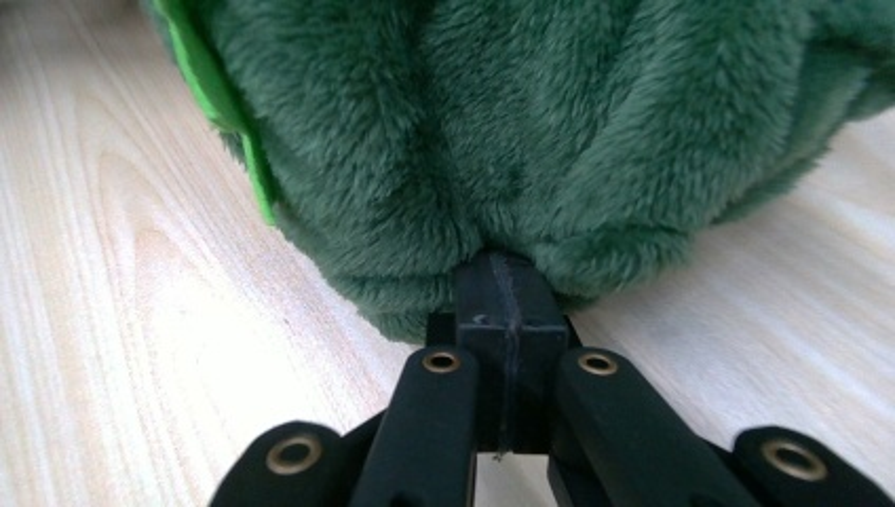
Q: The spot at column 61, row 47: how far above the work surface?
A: 0.000m
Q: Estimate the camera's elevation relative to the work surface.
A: 0.116m
